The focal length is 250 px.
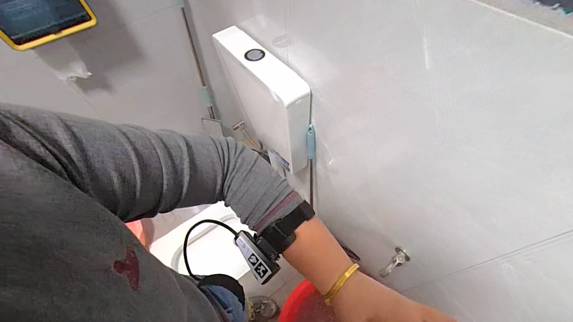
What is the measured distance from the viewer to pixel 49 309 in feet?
0.455

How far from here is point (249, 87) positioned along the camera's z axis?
2.470 feet

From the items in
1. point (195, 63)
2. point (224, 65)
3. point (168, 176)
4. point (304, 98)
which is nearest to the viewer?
point (168, 176)

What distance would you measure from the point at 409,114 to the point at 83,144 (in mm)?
456

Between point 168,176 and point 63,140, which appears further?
point 168,176

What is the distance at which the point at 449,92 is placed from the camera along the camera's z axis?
1.180ft

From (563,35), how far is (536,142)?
126 millimetres

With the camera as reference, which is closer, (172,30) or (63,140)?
(63,140)

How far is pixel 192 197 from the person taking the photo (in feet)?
0.891

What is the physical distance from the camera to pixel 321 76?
614 millimetres

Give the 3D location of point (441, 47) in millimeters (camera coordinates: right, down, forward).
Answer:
(201, -147, 326)

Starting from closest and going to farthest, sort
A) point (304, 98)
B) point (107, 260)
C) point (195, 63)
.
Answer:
point (107, 260)
point (304, 98)
point (195, 63)

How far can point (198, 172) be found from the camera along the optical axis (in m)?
0.273

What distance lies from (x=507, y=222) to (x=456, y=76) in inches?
9.52

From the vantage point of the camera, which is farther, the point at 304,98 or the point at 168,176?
the point at 304,98

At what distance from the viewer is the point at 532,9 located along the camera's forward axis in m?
0.245

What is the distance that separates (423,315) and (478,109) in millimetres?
273

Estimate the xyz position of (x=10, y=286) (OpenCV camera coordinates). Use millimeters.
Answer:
(-145, 66, 133)

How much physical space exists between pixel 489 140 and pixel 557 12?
0.165 metres

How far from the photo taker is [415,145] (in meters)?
0.474

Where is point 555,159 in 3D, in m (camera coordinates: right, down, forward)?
(0.315, -0.001, 0.295)

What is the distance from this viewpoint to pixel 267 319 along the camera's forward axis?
1.050 metres

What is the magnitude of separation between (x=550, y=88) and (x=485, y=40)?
0.082 metres
